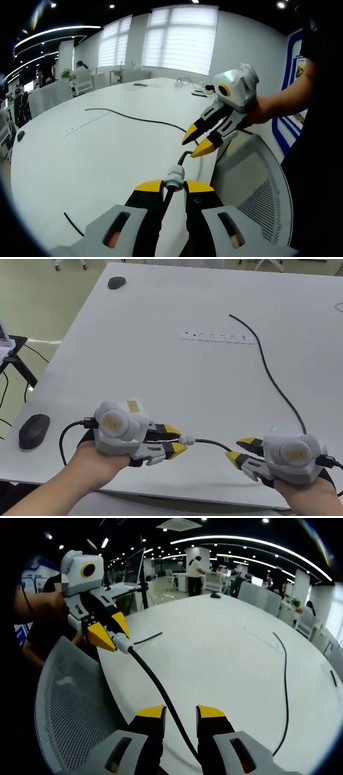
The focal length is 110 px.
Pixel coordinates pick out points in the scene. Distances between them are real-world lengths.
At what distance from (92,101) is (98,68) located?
436.2 cm

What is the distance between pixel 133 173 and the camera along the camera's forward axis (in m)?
0.283

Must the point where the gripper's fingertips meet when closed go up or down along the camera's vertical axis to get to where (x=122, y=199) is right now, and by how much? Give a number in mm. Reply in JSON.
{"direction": "down", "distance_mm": 105}

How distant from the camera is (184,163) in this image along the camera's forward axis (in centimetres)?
34.3

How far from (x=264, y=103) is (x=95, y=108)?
0.812 metres

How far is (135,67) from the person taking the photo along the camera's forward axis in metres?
2.769

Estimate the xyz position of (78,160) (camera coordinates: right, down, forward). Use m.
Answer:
(-0.306, 0.100, 0.265)

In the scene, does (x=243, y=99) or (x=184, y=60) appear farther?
(x=184, y=60)

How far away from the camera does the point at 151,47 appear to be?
7.690ft

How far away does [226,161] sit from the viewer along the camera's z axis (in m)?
0.317

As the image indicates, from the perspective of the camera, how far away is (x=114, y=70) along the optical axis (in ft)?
8.856

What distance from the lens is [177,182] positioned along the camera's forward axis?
10.9 centimetres

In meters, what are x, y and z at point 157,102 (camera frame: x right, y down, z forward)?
(-0.108, -0.183, 0.760)

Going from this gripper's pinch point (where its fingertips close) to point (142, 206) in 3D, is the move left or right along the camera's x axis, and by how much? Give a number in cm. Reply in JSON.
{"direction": "left", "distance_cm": 2.5}

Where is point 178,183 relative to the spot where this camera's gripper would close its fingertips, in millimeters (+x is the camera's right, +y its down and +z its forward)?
(2, -3, -7)

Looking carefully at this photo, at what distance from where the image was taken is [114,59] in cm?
294.6

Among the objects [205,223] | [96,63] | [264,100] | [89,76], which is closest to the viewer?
[205,223]

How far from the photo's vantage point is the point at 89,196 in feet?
0.615

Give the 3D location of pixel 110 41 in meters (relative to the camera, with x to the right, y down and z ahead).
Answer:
(-2.269, -3.212, 2.704)

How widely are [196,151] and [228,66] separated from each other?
2300 mm

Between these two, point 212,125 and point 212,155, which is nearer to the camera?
point 212,125

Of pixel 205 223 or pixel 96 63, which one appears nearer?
pixel 205 223

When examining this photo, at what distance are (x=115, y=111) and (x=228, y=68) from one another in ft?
7.145

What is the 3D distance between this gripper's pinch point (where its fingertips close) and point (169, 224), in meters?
0.159

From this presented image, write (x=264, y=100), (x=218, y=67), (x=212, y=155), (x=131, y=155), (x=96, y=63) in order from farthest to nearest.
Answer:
(x=96, y=63), (x=218, y=67), (x=212, y=155), (x=131, y=155), (x=264, y=100)

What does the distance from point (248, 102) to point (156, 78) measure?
1.857 metres

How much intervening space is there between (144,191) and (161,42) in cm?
304.9
